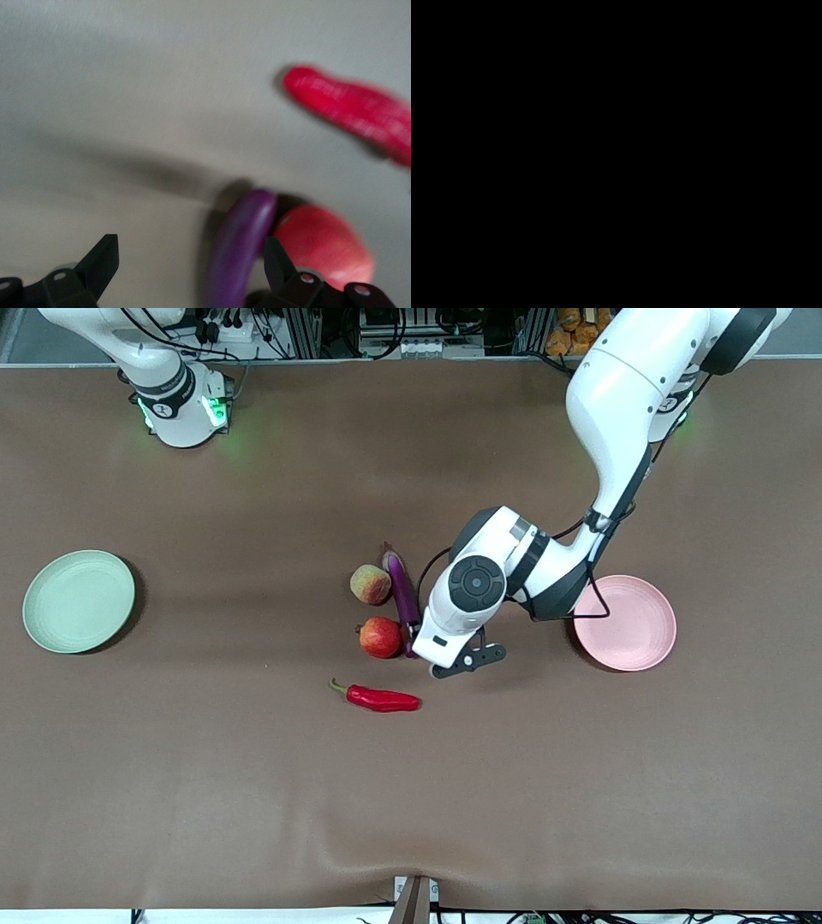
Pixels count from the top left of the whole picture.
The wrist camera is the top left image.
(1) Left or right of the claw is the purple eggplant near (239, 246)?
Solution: right
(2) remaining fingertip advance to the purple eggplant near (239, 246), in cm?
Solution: 2.9
